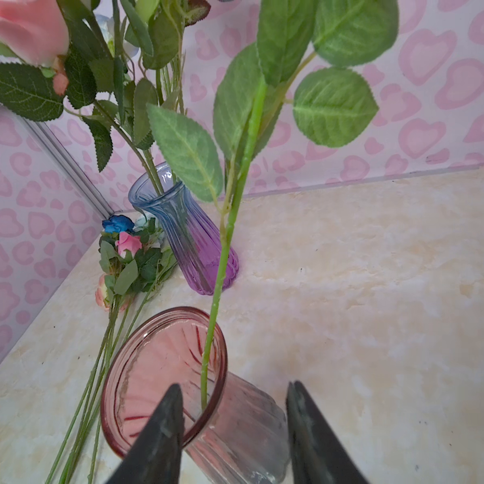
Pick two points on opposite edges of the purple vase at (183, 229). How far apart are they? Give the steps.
Physical span ≈ 7.1 cm
Endpoints: (169, 240), (206, 214)
Apparent span = √((206 − 169)² + (240 − 214)²) = 45 px
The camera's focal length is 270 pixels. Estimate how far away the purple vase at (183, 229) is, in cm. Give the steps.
Depth = focal length × physical span / apparent span = 270 × 7.1 / 45 = 42.6 cm
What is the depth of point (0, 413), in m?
0.51
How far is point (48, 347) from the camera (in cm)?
58.5
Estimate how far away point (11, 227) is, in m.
0.71
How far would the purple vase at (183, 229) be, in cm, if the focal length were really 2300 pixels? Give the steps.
Depth = focal length × physical span / apparent span = 2300 × 7.1 / 45 = 362.9 cm
